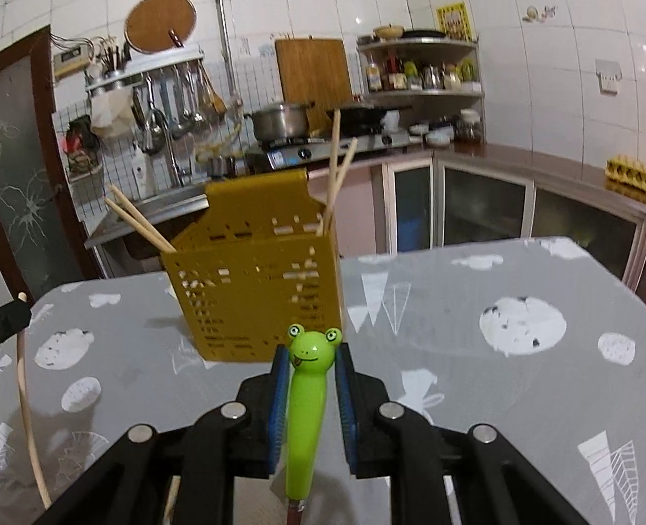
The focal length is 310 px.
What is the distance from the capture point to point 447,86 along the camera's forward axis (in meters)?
1.483

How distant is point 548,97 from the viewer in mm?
1131

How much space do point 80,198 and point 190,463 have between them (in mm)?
1667

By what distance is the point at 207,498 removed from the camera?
0.045 meters

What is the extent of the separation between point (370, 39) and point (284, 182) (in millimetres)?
1808

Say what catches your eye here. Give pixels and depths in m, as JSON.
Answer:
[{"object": "green frog handle", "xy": [306, 408], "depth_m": 0.105}]

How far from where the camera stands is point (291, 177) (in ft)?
0.948

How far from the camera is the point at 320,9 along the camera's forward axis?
1.381 m

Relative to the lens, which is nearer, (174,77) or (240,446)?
(240,446)

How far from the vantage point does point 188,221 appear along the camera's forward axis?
1.036 metres

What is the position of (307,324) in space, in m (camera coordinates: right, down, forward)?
(-0.013, 0.054, 0.269)

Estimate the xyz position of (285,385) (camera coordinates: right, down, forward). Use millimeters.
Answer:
(-12, 40, 96)

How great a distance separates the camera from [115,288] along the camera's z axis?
46.3cm

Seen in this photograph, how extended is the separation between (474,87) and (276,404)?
1.979m

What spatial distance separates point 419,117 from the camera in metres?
1.857

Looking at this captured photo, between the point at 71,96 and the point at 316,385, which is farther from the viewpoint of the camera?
the point at 71,96

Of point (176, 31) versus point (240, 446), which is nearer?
point (240, 446)

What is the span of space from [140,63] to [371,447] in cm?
164.4
